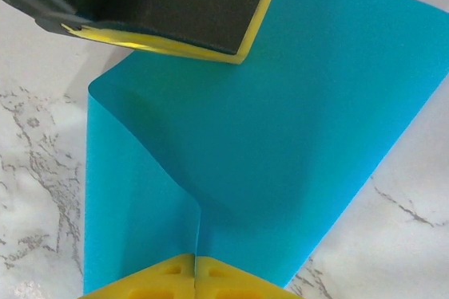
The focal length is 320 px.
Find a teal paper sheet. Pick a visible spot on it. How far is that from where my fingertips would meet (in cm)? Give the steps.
Where the fingertips would meet: pixel (195, 272), depth ≈ 9.3 cm
Teal paper sheet: pixel (260, 148), depth ≈ 10.8 cm
Forward = object depth - fingertip depth = 10.8 - 9.3 = 1.5 cm
Right of the fingertips ≈ 2.2 cm
Down from the fingertips ≈ -3.7 cm
Straight-line distance = √(forward² + right² + down²) = √(1.5² + 2.2² + (-3.7)²) = 4.6 cm
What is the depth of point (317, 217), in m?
0.101
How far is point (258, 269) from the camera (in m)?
0.098
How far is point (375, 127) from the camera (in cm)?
10.5
